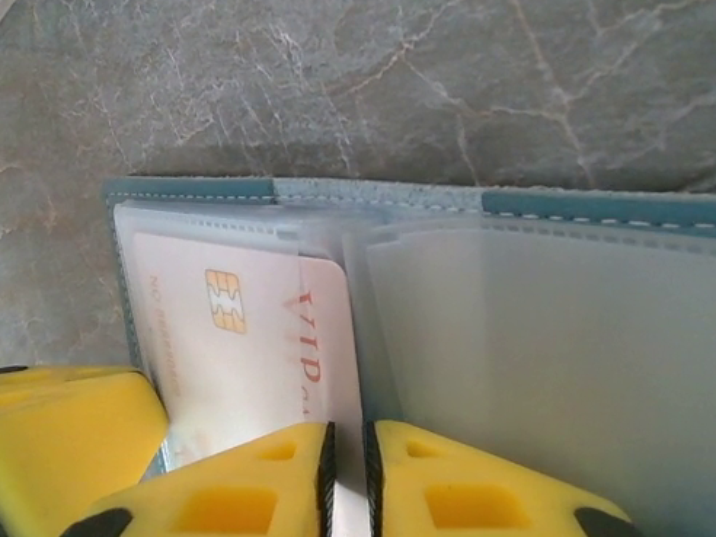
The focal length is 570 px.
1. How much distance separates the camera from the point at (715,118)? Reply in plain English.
The point at (715,118) sits about 0.060 m away.
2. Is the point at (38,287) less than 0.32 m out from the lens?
yes
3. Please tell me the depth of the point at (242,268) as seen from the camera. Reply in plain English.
Maybe 0.095 m.
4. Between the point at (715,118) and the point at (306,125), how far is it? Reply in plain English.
Around 0.059 m, point to point.
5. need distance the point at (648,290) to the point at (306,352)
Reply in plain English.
It comes to 0.050 m.
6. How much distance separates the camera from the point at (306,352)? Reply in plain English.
That's 0.091 m.
